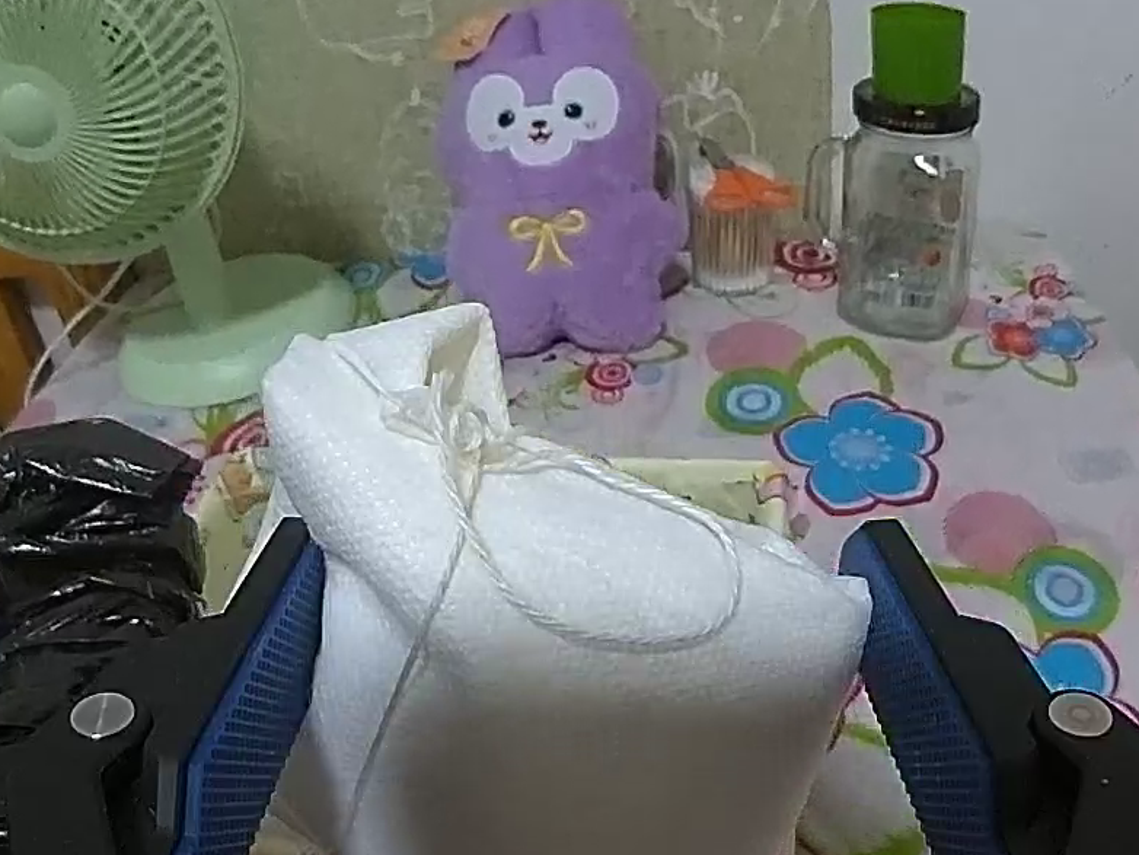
In comparison to the purple plush, how is the white cloth pouch placed relative to the camera: farther or closer?
Answer:
closer
vertically in the picture, does the white cloth pouch go down or up to reach the purple plush?
Answer:
up
Is the purple plush narrow enough for the robot's fingers, which open to 0.3 m?
Answer:
Yes
